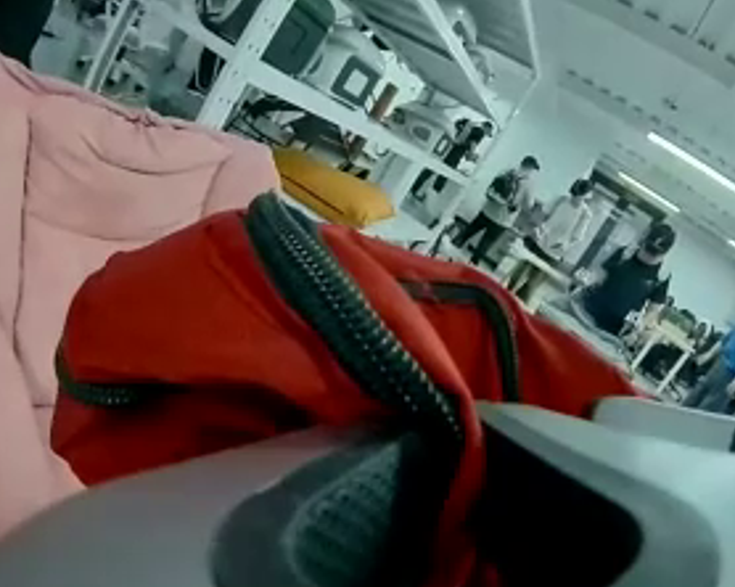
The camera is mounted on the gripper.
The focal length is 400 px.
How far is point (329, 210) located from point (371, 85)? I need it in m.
0.48m
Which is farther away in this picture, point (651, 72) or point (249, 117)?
point (651, 72)
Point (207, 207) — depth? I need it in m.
0.81m
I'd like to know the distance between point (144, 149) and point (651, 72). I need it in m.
3.81m
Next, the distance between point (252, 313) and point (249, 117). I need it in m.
2.06m
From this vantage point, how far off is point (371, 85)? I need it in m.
1.30m
